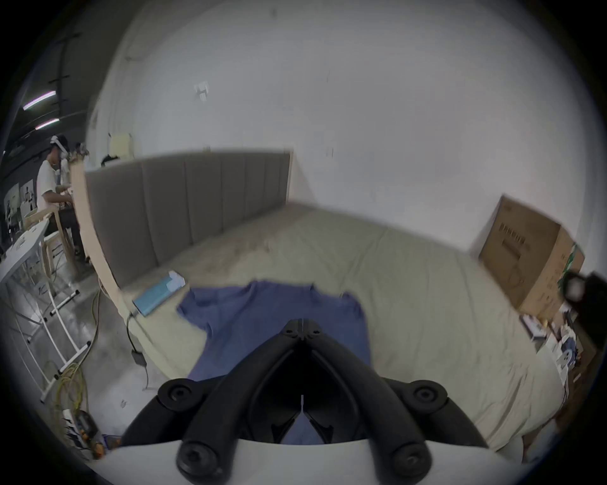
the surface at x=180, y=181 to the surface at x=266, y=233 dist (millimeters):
400
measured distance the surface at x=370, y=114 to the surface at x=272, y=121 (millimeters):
675
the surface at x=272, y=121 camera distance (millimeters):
1095
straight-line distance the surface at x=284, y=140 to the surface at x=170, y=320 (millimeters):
1232
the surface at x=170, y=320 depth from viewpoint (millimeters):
307
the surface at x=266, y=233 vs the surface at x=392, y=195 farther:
surface at x=392, y=195
